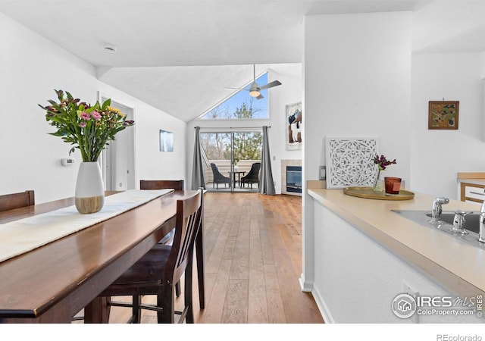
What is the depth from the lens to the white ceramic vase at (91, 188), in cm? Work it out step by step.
Edge pixels: (89, 162), (89, 213)
True span across the view ≈ 27.2 cm
Apparent span = 213 - 162 = 51 px
Focal length ≈ 260 px
Distance = focal length × true span / apparent span = 260 × 27.2 / 51 = 138.7 cm
